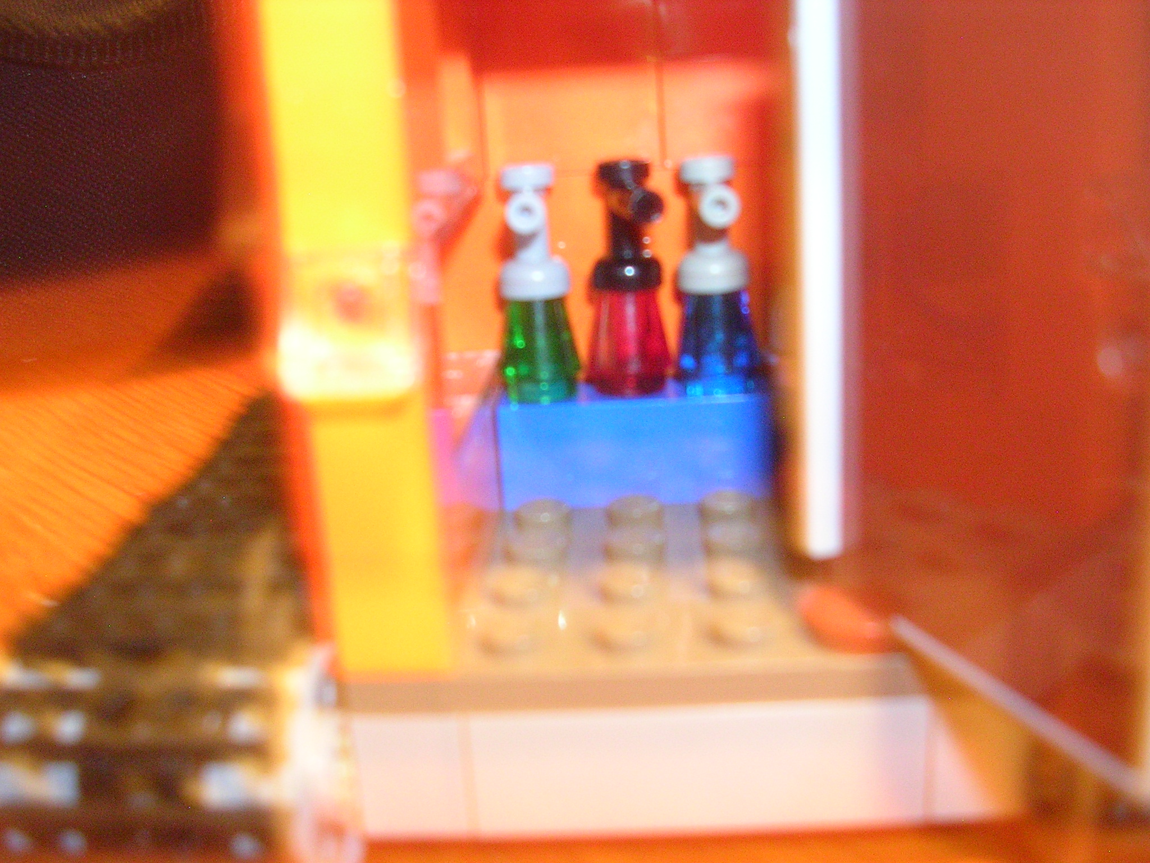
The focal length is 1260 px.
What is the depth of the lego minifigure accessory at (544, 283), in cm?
11.3
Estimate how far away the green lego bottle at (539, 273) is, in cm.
11.3
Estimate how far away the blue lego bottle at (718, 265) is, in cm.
11.2
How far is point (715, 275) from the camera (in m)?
0.11
